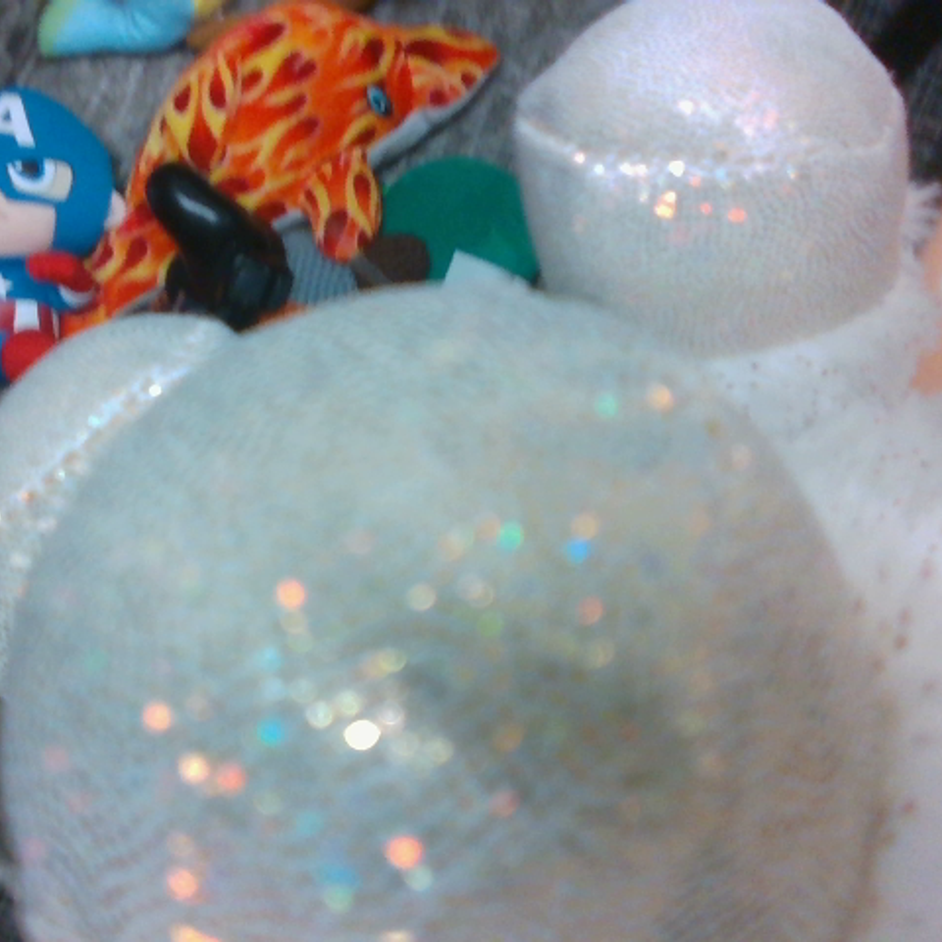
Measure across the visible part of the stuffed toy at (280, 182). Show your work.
True size ≈ 12.8 cm
Endpoints: (168, 101), (363, 243)
Size in pixels = √((363 − 168)² + (243 − 101)²) = 241 px
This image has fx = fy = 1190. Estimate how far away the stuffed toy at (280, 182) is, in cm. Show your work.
Distance from the camera = focal length × true size / size in pixels = 1190 × 12.8 / 241 = 63.2 cm
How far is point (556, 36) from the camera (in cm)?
69.2
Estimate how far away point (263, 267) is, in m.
0.613
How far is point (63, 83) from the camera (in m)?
0.709
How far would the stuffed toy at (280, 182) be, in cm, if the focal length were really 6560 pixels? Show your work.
Distance from the camera = focal length × true size / size in pixels = 6560 × 12.8 / 241 = 348.4 cm
